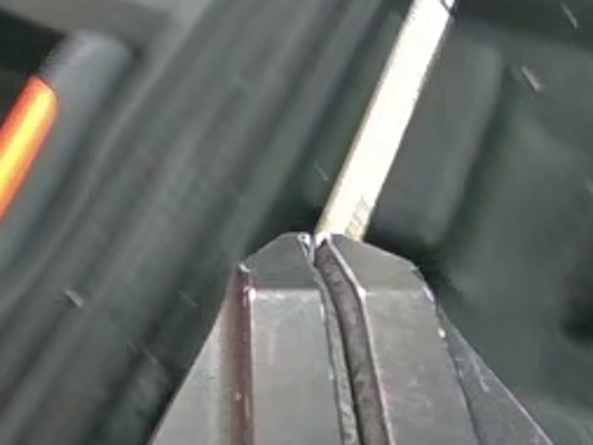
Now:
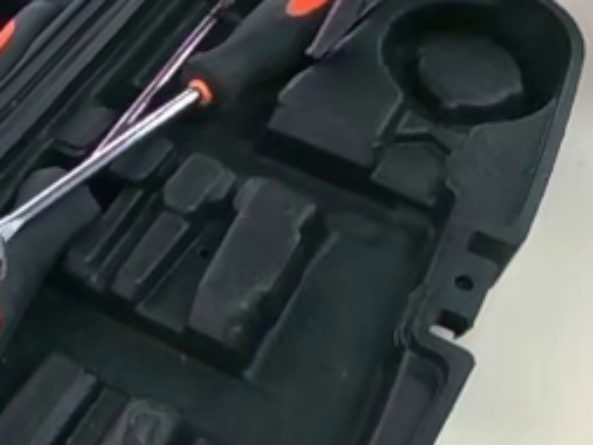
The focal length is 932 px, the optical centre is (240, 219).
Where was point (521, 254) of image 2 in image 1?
out of view
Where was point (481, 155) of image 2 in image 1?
out of view
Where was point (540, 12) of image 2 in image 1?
out of view
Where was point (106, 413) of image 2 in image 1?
out of view
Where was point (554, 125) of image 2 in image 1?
out of view
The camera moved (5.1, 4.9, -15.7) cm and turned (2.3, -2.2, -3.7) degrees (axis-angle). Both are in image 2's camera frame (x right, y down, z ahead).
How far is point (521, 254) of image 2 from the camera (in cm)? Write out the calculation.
Match in image 1: out of view, so can't triangulate
Estimated depth ≈ 28.0 cm
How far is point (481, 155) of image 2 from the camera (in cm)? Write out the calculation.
Match in image 1: out of view, so can't triangulate
Estimated depth ≈ 27.2 cm
